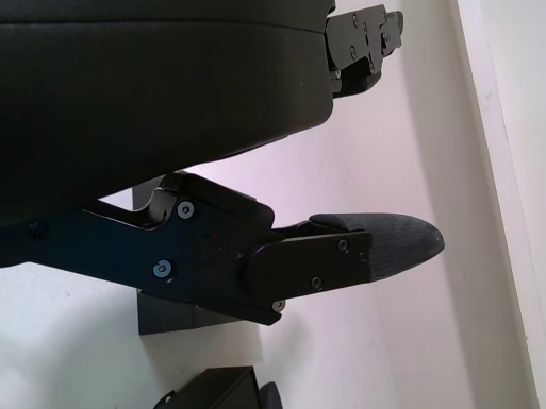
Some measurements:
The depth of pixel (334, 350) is 40 cm.
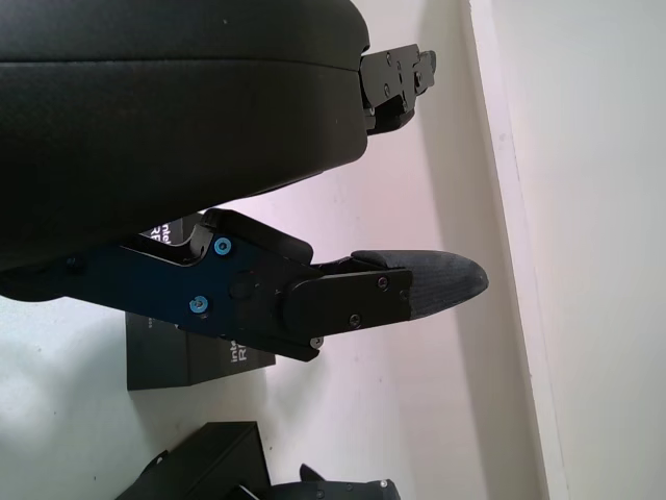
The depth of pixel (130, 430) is 18 cm.
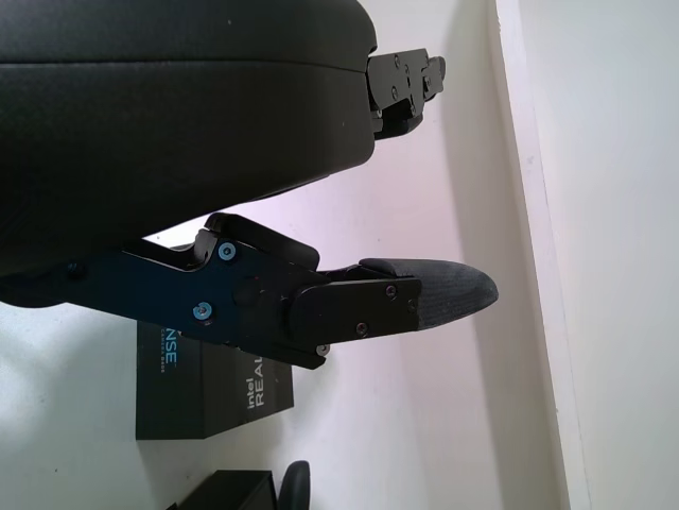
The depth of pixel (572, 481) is 42 cm.
